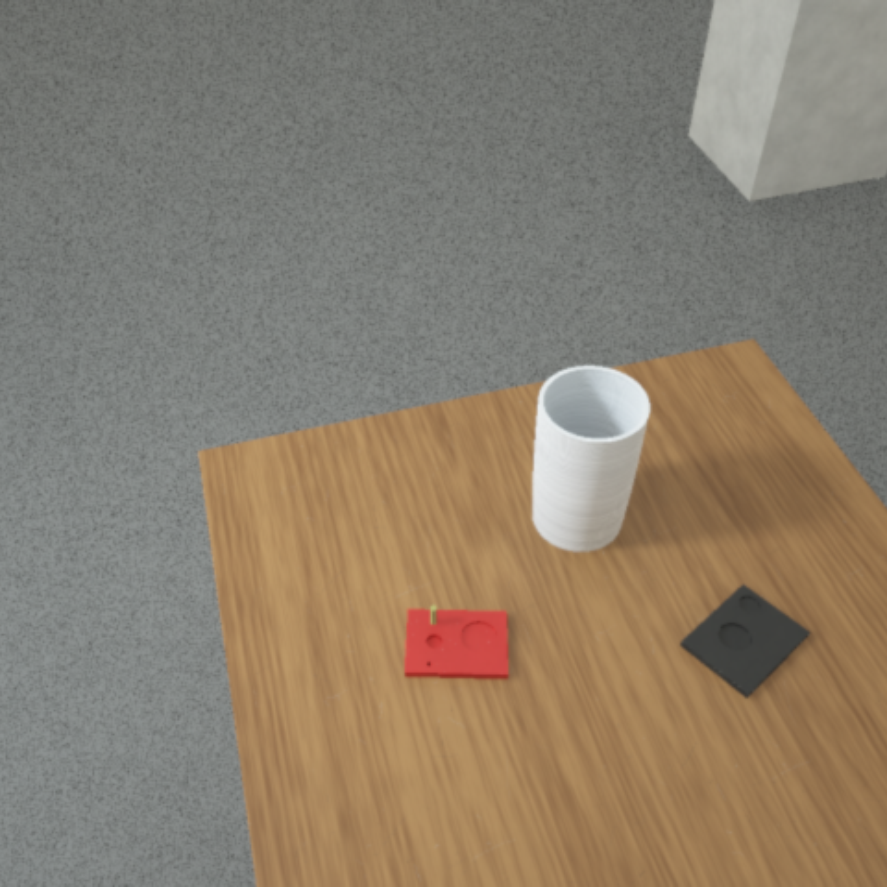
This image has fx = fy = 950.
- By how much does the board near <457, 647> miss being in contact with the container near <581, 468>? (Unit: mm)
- 110 millimeters.
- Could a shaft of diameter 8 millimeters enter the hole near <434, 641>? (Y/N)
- Y.
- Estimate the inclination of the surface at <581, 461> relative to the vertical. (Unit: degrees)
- 0°.
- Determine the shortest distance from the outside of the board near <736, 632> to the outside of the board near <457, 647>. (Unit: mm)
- 177 millimeters.
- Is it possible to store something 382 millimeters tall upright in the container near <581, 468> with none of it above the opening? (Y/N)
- N.
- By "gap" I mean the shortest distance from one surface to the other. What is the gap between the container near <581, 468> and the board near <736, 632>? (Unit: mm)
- 134 millimeters.
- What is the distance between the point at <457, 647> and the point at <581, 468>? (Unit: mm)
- 223 millimeters.
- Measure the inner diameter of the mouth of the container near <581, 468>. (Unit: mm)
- 103 millimeters.
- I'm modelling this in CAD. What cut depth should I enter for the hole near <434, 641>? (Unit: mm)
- 6 millimeters.
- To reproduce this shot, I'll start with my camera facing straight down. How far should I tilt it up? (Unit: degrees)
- 43°.
